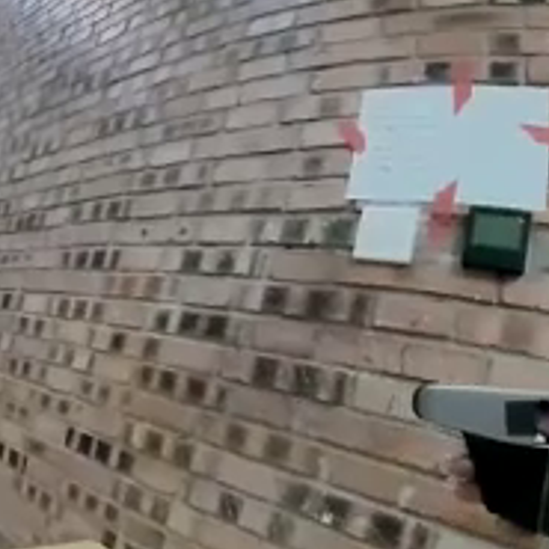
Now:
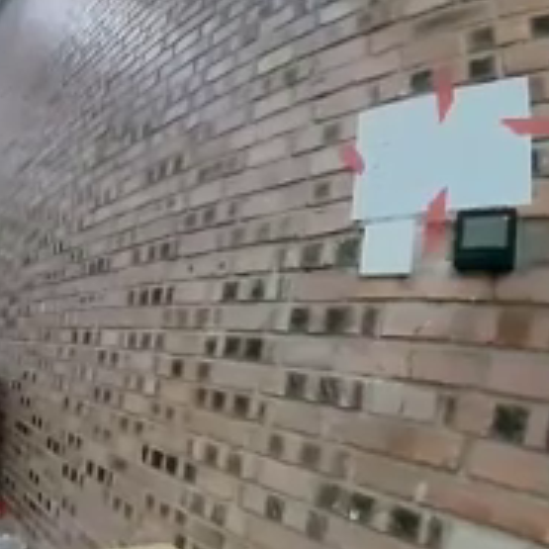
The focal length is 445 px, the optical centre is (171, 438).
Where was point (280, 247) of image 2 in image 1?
[257, 219]
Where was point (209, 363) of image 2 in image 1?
[158, 339]
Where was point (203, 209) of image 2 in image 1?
[165, 169]
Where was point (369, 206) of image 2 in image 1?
[367, 187]
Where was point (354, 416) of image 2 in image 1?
[334, 411]
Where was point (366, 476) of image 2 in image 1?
[343, 476]
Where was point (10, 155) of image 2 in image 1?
out of view
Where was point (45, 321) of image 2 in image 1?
out of view
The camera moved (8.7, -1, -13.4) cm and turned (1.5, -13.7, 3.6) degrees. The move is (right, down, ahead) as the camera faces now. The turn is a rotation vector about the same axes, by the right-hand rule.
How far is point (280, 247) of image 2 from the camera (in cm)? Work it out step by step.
In image 1: (257, 219)
Lens distortion: too large to triangulate
Depth by eye ≈ 83.3 cm
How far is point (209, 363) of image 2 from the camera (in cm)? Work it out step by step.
In image 1: (158, 339)
Lens distortion: small
Corrected for the turn = (158, 339) rotated by (-1.5, 13.7, -3.6) degrees = (260, 347)
Shift in x = 260 - 209 = 51 px
Pixels from centre = 260 - 171 = 89 px
Depth = (focal length × move right - pixels from centre × move ahead) / shift = (445 × 8.7 - 89 × (-13.4)) / 51 = (3871.5 - (-1192.6)) / 51 = 5064.1 / 51 = 99.3 cm
